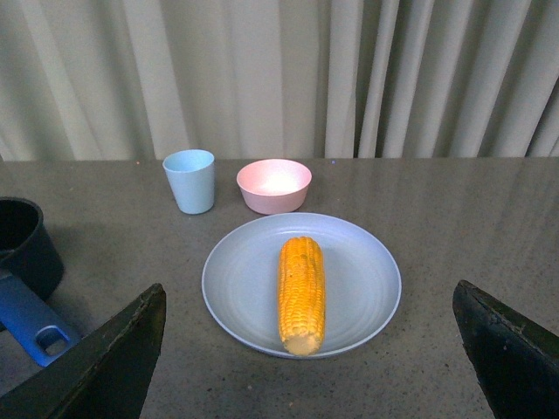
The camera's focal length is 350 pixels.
the plate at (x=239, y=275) left or right of hand:
Left
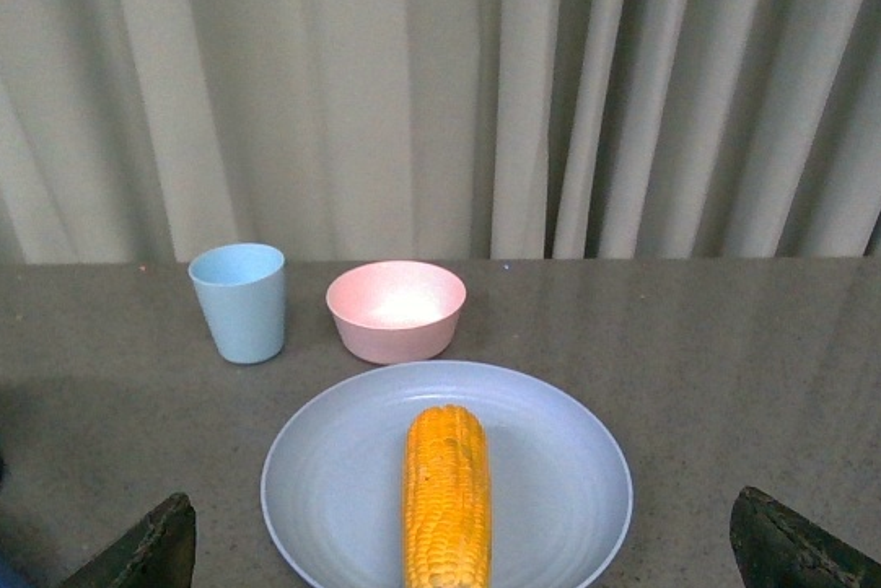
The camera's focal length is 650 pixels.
the plate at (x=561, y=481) left or right of hand:
Right
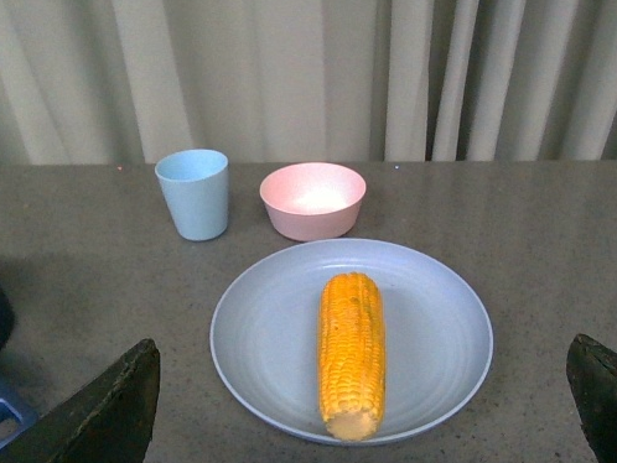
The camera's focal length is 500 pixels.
the plate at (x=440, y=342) left or right of hand:
Right
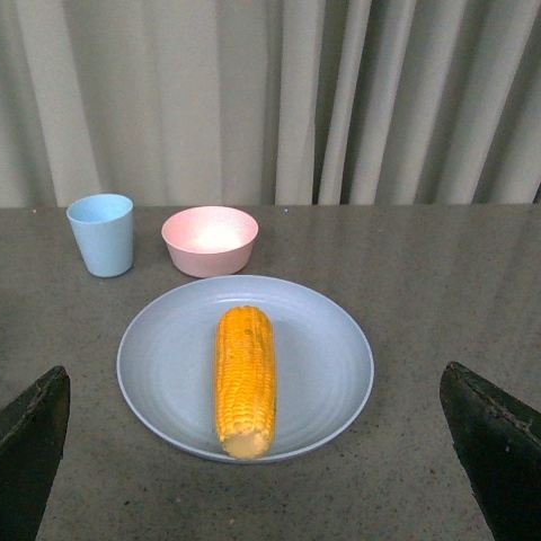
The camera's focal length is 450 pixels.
the plate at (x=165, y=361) left or right of hand:
Left
